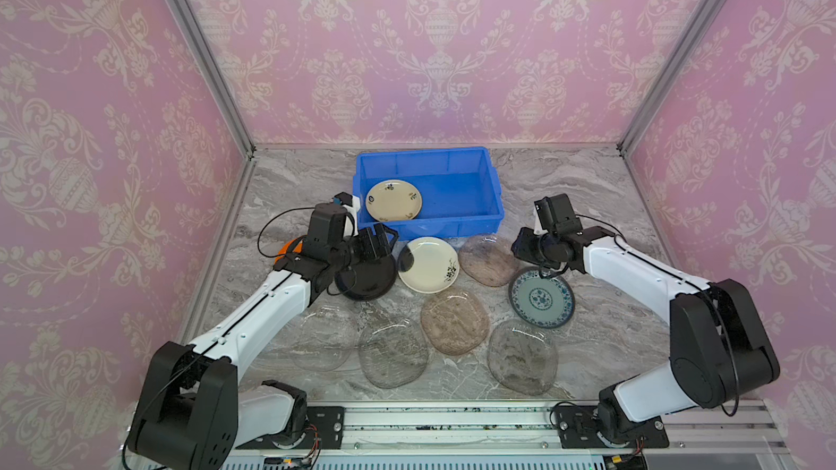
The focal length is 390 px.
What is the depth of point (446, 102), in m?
1.142
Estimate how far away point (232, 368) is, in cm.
43.0
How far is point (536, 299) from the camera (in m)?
0.917
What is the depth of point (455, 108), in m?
1.161
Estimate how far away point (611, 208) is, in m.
1.089
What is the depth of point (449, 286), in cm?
92.7
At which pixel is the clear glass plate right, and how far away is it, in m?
(517, 348), 0.850 m
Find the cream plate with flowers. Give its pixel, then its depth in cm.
(426, 264), 97.7 cm
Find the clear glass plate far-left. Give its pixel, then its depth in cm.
(326, 343), 86.1 cm
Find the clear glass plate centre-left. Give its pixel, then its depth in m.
(393, 354), 0.845 m
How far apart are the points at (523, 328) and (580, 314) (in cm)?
14.1
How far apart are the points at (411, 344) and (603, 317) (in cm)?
43.8
